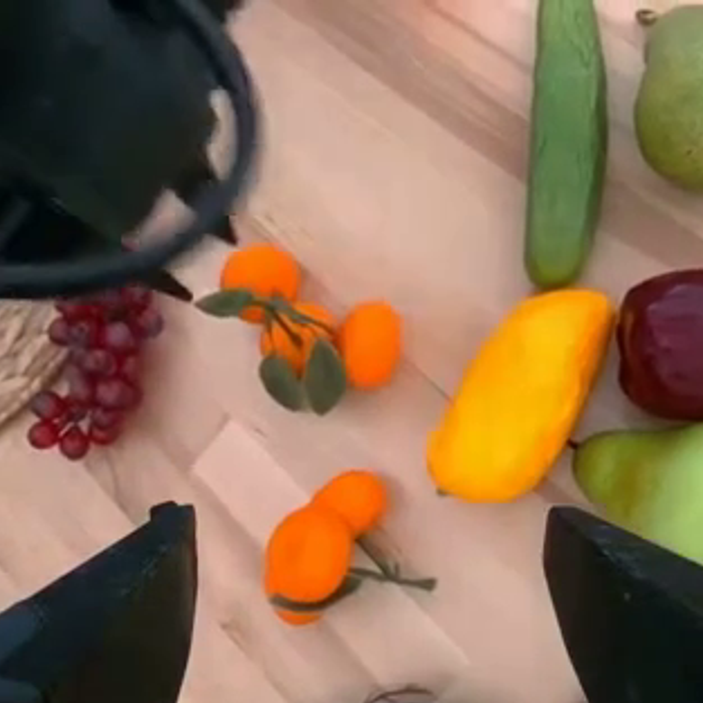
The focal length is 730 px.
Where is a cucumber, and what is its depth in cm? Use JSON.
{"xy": [569, 135], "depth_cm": 35.1}
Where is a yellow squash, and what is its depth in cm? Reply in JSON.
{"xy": [519, 394], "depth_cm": 32.9}
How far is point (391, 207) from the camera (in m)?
0.412
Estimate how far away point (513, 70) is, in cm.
39.7
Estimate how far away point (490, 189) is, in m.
0.394
